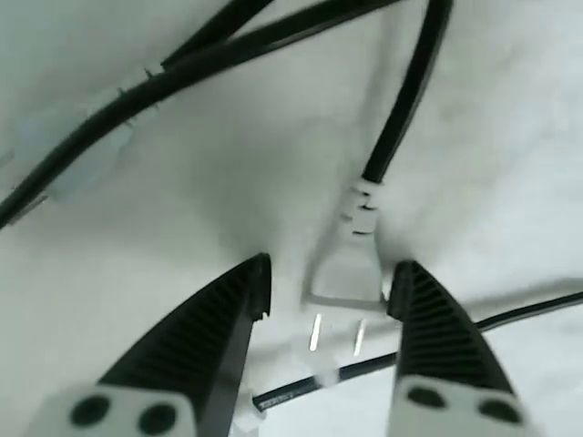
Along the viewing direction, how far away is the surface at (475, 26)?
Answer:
about 103mm
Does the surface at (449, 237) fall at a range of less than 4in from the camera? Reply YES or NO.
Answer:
NO
